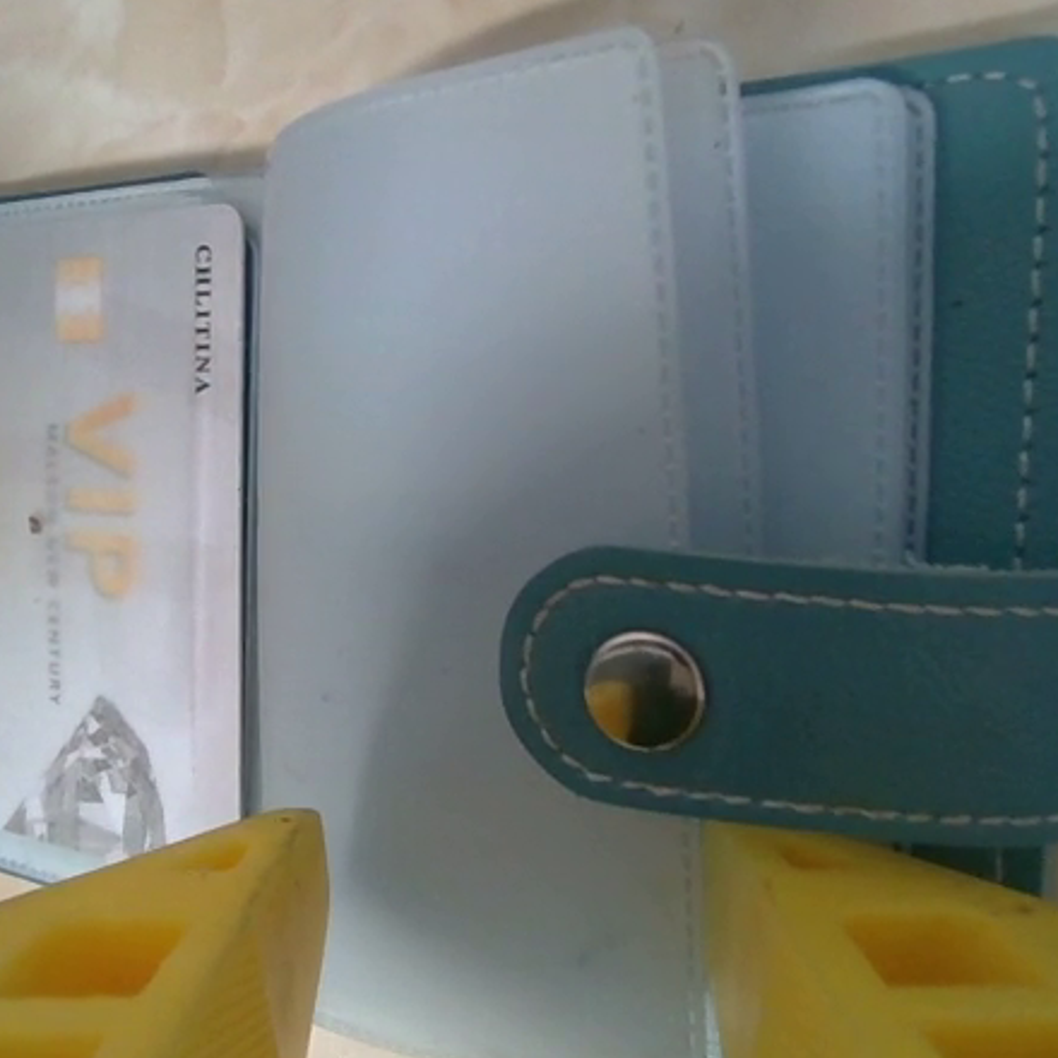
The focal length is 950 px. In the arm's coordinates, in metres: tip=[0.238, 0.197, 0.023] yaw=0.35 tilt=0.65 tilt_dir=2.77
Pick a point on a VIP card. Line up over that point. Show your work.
VIP card: pixel (99, 561)
Where the gripper would land: (514, 855)
Error right in the image ≈ -0.064 m
Error up in the image ≈ 0.026 m
Image right, in the arm's axes = (cos(yaw), sin(yaw)) = (cos(0.35), sin(0.35)) = (0.939, 0.343)
Image up, in the arm's axes = (-sin(yaw), cos(yaw)) = (-0.343, 0.939)
Move = error right × image right + error up × image up = -0.064 × (0.939, 0.343) + 0.026 × (-0.343, 0.939) = (-0.069, 0.002) m
New position = tip + move = (0.238, 0.197) + (-0.069, 0.002) = (0.169, 0.199) m
Length of the move = √((-0.069)² + 0.002²) = 0.069 m
Lined up already (within 0.02 m)? 0.069 ≥ 0.02, so no
